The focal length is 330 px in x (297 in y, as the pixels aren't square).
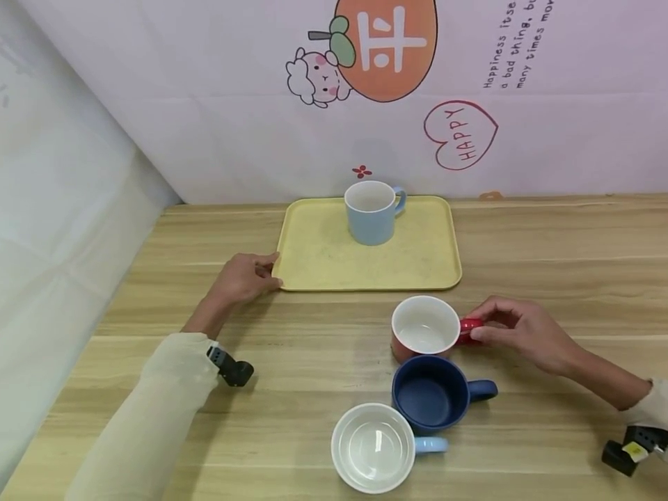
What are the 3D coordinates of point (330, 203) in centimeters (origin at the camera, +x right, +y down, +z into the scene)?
(-0.6, -10.1, 64.7)

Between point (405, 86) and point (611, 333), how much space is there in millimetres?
477

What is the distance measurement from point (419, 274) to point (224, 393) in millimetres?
332

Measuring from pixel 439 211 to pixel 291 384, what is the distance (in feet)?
1.305

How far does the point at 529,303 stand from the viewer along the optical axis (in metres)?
0.365

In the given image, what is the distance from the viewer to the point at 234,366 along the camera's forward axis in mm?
412

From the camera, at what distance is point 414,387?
399mm

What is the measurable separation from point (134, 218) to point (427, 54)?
548 millimetres

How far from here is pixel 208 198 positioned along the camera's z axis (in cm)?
70.2

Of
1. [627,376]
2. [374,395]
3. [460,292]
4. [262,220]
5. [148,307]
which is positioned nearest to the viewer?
[627,376]

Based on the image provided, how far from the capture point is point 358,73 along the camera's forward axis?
43.2 centimetres

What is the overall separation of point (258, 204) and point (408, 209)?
0.993ft

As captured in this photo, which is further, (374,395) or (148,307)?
(148,307)

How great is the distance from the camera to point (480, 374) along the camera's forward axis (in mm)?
419

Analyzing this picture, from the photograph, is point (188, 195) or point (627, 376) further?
point (188, 195)

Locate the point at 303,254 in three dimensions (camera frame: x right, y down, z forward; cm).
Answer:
(-5.1, 0.8, 58.0)

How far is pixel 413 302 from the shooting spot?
0.391 meters

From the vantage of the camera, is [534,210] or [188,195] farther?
[188,195]

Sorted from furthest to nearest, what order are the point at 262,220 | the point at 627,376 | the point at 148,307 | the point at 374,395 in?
the point at 262,220, the point at 148,307, the point at 374,395, the point at 627,376

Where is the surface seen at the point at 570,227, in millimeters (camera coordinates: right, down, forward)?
(412, -44, 538)

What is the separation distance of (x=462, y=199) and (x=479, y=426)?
1.390 feet

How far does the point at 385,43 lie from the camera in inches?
15.55

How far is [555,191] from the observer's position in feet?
1.878
